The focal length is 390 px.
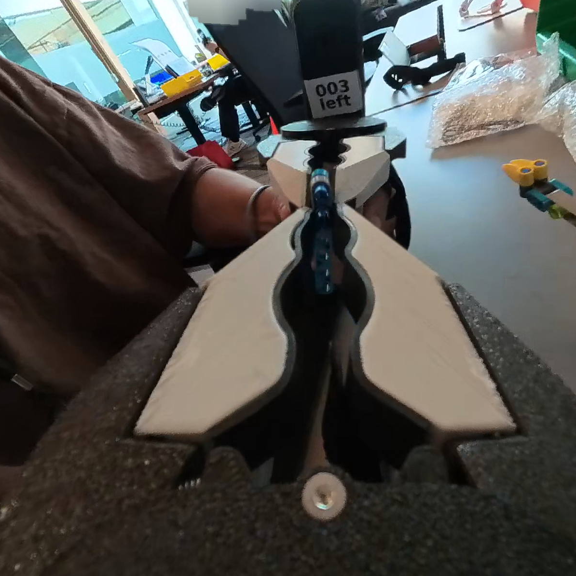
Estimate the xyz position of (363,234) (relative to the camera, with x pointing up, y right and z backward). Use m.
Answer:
(0.016, 0.023, -0.111)

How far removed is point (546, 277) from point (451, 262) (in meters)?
0.073

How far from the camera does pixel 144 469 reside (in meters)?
0.064

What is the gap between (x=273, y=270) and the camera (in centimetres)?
10.1

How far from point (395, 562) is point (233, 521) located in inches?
0.80

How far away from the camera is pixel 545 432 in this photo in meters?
0.062

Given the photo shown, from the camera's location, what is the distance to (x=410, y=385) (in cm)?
7.1

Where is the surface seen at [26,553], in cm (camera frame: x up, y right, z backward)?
(-3.3, -3.3, -5.8)

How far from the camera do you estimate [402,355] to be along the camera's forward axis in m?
0.076

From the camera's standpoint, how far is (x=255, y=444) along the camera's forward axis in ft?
0.245

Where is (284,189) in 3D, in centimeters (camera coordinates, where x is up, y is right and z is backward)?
(4.6, 0.0, -17.4)

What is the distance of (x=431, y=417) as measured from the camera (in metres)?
0.066

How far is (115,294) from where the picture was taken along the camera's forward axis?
399 mm

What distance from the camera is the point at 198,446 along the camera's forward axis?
67mm
